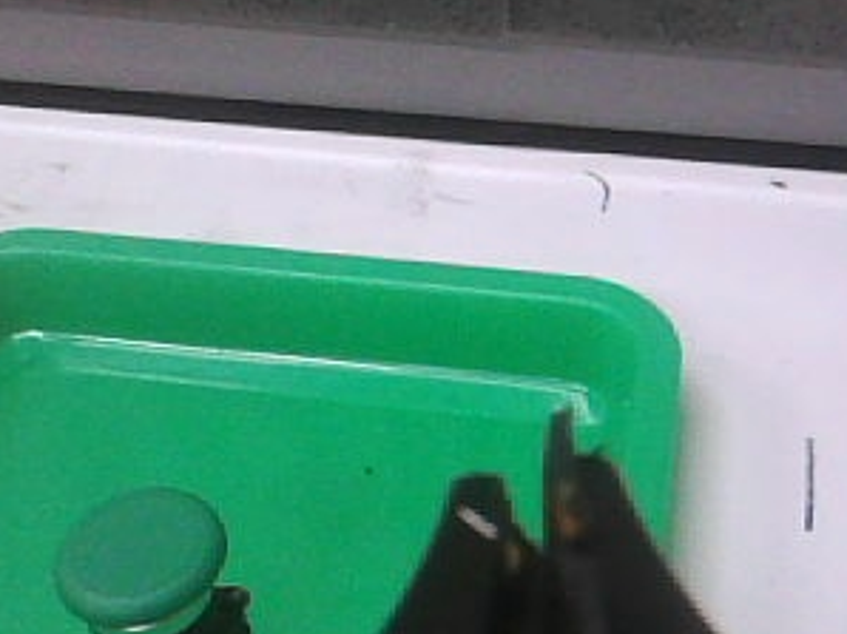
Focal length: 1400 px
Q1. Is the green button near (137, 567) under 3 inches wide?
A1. yes

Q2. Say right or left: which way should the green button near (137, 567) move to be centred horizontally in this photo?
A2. right

